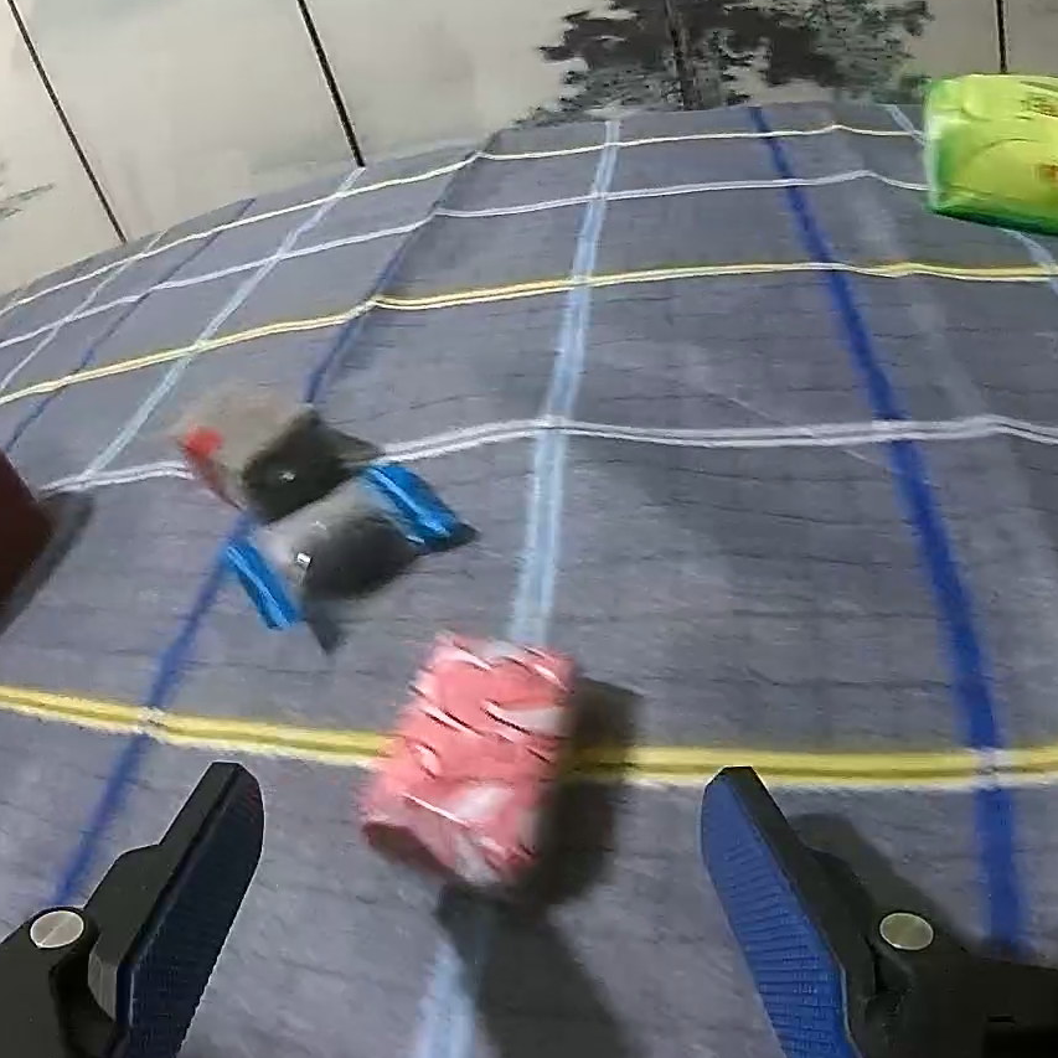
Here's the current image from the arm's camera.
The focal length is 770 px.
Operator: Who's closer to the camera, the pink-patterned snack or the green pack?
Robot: The pink-patterned snack.
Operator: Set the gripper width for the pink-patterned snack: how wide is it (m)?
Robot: 0.032 m.
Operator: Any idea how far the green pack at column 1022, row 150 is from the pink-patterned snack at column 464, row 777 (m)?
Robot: 0.348 m.
